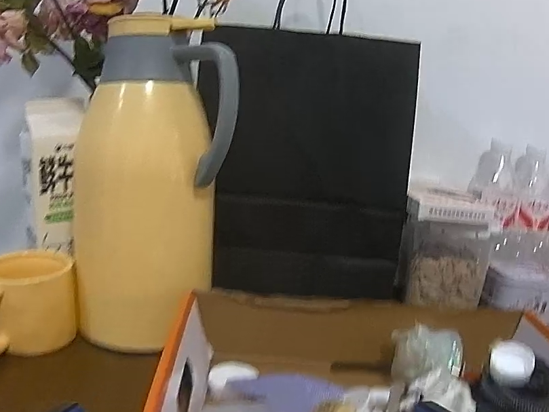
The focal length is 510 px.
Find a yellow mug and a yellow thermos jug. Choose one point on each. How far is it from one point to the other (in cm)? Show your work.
Yellow mug: pixel (27, 297), depth ≈ 43.7 cm
Yellow thermos jug: pixel (148, 159), depth ≈ 42.5 cm
Offset in the image plane ≈ 16.8 cm
Depth offset = 43.7 − 42.5 = 1.2 cm
Distance = √(offset in the image plane² + depth offset²) = √(16.8² + 1.2²) = 16.8 cm
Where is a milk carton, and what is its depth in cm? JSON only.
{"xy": [53, 120], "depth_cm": 50.6}
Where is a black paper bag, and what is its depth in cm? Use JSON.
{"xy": [310, 196], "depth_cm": 58.3}
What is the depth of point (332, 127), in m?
0.557
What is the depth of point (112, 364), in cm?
45.7
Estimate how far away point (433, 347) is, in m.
0.408
